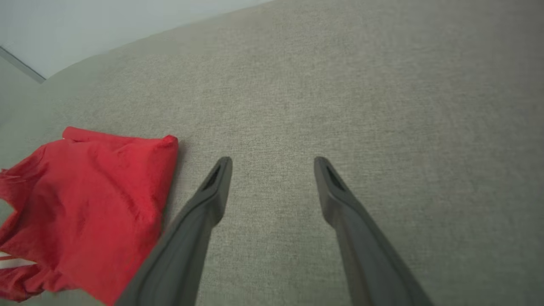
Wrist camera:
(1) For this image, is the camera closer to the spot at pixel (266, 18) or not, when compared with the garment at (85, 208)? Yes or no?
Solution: No
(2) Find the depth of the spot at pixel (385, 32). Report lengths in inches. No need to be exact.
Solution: 9 inches
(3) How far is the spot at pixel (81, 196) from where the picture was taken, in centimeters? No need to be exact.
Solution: 21 centimeters
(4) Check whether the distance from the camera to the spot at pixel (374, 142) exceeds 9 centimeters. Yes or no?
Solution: Yes
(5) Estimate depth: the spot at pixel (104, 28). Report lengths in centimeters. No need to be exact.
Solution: 63 centimeters
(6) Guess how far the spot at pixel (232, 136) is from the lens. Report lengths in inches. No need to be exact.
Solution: 9 inches
